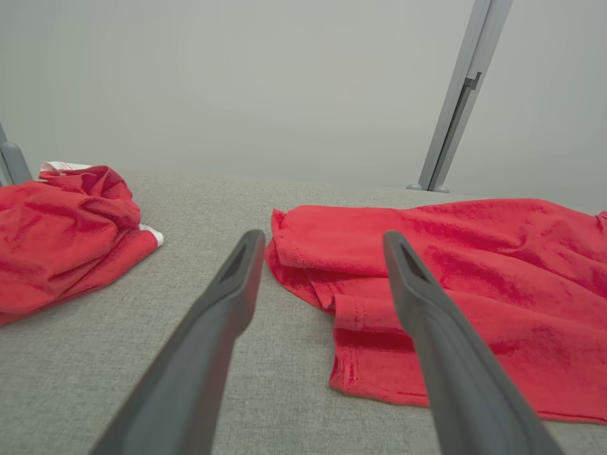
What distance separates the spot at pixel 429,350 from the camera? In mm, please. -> 67 mm.
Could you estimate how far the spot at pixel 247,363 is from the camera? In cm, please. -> 20.4 cm.
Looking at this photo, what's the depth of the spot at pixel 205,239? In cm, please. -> 30.0 cm.
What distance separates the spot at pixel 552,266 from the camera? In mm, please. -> 264 mm.
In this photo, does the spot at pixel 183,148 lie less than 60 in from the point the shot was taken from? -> Yes.
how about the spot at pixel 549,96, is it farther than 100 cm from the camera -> No.
